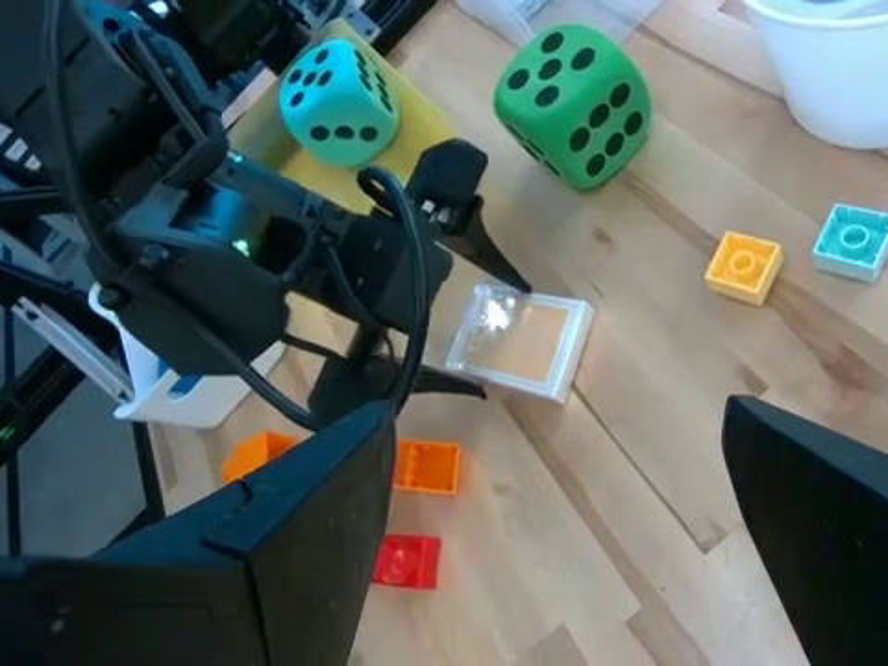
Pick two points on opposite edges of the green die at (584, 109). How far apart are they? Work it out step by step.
True size ≈ 10.6 cm
Edges: (522, 47), (632, 157)
Size in pixels = sqrt((632 - 522)^2 + (157 - 47)^2) = 156 px
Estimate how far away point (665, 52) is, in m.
0.45
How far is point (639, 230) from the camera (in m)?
0.41
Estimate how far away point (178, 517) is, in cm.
6.5
